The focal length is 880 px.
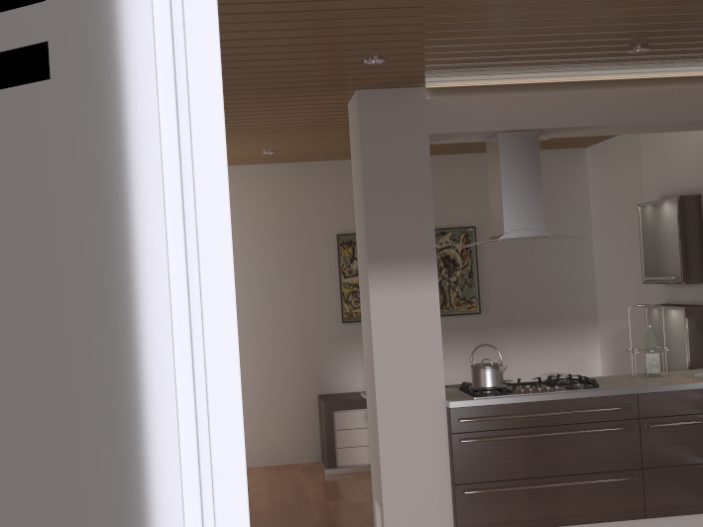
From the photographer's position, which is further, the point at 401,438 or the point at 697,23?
the point at 401,438

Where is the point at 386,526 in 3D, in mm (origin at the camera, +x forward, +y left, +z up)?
(4973, -196, -1490)

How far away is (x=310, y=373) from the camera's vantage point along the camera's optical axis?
310 inches

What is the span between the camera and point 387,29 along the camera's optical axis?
12.5ft

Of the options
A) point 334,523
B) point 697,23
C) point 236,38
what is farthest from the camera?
point 334,523

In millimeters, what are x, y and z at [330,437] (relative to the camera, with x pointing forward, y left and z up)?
(7347, 175, -1457)

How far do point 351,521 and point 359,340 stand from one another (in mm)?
2298

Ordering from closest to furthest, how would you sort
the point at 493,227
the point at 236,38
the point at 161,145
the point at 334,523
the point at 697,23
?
the point at 161,145 < the point at 236,38 < the point at 697,23 < the point at 493,227 < the point at 334,523

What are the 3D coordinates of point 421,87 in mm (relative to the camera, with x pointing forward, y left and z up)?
(5057, -401, 1006)

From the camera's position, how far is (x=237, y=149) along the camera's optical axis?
6888 millimetres

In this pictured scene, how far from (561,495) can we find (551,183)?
12.6ft

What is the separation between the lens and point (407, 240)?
503cm

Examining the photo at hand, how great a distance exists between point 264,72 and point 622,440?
113 inches

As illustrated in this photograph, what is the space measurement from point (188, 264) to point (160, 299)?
0.08 meters

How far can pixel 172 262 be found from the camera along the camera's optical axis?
1.47 m

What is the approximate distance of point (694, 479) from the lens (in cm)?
513

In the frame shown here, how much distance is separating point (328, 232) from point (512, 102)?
3091 millimetres

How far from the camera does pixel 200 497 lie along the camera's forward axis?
58.2 inches

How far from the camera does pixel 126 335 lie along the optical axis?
4.76ft

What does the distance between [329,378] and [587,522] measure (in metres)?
3.27

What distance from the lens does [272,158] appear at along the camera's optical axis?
7.58 metres

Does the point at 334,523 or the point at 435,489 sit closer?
the point at 435,489

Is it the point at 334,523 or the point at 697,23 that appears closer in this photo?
the point at 697,23
